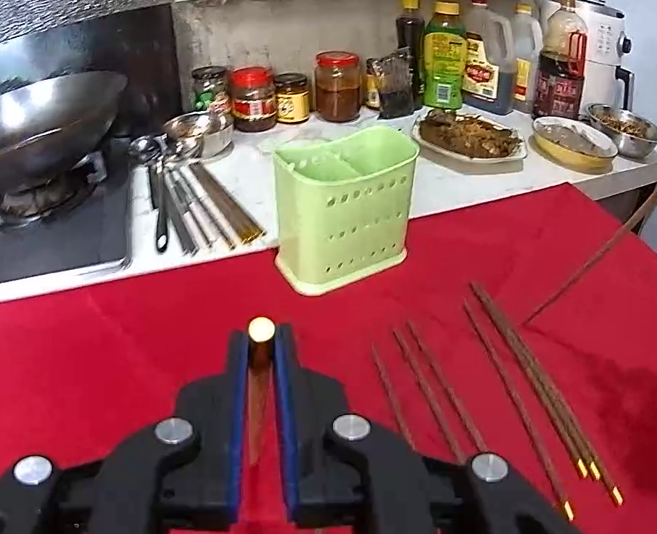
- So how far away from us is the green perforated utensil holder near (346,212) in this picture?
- 43.4 centimetres
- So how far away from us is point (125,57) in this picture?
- 70.7 centimetres
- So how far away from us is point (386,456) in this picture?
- 7.0 centimetres
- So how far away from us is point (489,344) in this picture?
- 42.3 centimetres
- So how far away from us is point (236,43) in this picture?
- 77.8 centimetres
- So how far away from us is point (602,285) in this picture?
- 49.5 centimetres
